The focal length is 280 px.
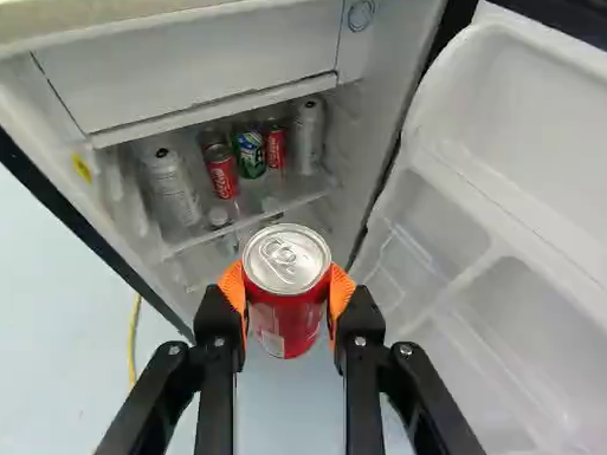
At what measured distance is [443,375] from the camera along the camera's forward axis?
18.45 inches

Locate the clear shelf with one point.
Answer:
[254, 206]

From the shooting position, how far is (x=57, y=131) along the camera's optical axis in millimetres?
253

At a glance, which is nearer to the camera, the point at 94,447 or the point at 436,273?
the point at 436,273

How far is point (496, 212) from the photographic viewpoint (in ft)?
0.993

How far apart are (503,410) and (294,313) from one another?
15.93 inches

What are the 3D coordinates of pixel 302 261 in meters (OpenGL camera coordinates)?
(-0.001, -0.020, -0.166)

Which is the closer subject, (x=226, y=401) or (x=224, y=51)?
(x=226, y=401)

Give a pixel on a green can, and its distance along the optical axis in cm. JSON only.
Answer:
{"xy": [251, 154], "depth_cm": 57.0}

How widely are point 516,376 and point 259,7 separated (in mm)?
483

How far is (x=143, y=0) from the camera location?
185 millimetres

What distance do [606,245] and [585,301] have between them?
0.056 metres

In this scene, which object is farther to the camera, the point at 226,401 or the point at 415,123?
the point at 415,123

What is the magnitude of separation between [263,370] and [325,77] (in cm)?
71.2

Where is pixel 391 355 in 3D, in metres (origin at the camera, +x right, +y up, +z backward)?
(0.038, -0.056, -0.126)

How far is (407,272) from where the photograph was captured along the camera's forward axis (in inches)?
17.18

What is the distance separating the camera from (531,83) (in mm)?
258

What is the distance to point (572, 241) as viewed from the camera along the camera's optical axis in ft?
0.890

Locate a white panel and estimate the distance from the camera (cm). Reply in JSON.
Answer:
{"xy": [188, 65], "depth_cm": 29.8}

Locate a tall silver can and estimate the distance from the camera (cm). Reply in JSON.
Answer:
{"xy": [309, 135], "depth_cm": 55.7}

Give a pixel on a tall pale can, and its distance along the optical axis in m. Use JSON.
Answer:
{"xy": [173, 187], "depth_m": 0.460}

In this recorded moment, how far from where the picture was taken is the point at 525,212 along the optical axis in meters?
0.295
